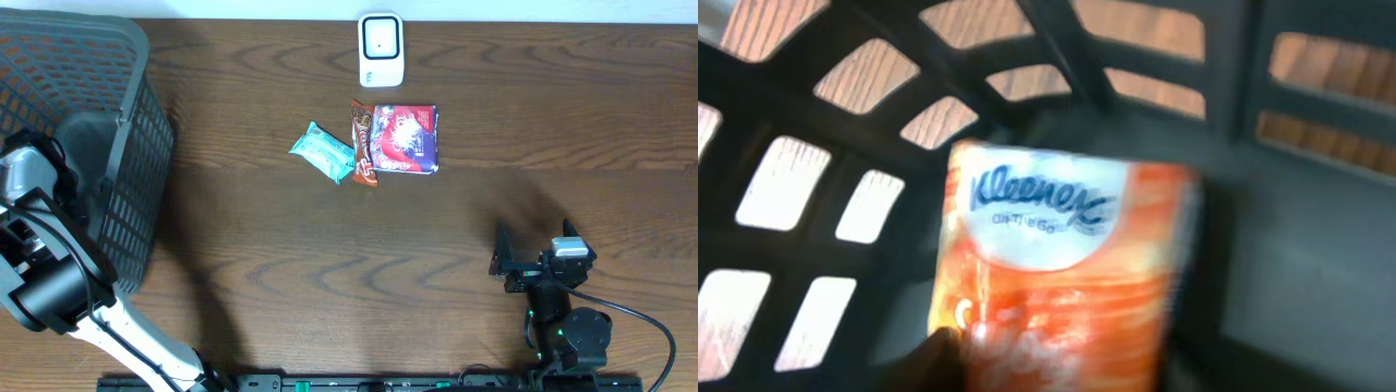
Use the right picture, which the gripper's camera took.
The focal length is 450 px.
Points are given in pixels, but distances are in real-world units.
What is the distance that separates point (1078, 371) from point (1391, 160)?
7.9 cm

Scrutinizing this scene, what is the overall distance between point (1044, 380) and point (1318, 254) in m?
0.064

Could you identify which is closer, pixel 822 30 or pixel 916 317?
pixel 822 30

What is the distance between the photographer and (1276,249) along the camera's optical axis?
99mm

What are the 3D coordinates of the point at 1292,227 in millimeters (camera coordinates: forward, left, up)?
(99, -54, -7)

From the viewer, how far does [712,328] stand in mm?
195

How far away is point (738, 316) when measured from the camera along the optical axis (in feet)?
0.627

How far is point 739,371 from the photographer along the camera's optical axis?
10.0cm

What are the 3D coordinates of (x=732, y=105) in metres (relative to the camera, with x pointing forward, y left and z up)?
(0.077, 0.054, 0.015)

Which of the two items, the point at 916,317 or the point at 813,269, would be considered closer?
the point at 813,269

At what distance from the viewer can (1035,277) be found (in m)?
0.083

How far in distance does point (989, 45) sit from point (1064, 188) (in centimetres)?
3.8

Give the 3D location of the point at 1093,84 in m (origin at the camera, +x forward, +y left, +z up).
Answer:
(0.107, -0.011, 0.027)

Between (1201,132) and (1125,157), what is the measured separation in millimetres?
19

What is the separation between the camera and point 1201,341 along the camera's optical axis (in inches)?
4.00

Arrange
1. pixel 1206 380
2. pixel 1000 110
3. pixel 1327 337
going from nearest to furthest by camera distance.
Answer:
pixel 1206 380
pixel 1327 337
pixel 1000 110

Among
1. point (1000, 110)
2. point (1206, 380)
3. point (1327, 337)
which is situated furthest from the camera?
point (1000, 110)

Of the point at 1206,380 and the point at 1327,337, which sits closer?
the point at 1206,380

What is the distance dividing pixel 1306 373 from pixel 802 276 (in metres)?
0.112

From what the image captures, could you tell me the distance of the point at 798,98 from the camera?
0.085 meters

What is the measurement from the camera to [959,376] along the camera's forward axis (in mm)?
83

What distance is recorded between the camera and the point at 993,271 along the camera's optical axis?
0.084m

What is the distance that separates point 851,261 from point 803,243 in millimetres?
14
